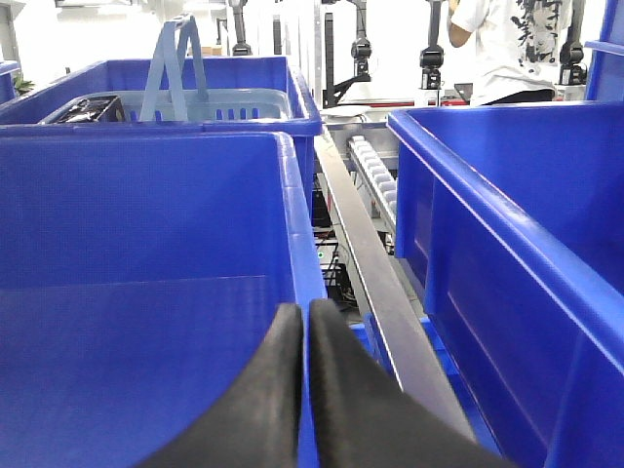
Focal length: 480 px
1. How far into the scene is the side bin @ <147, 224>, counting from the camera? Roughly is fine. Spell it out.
forty-eight centimetres
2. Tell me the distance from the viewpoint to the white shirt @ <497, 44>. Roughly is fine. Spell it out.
one hundred seventy-four centimetres
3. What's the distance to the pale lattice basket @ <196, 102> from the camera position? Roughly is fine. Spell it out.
sixty-eight centimetres
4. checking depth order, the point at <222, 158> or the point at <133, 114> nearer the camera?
the point at <222, 158>
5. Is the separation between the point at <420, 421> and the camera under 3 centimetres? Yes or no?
no
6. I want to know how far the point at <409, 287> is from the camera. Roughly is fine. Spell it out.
fifty centimetres
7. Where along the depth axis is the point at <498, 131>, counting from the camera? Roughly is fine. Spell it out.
fifty-one centimetres
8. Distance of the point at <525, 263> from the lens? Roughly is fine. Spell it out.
twenty-five centimetres
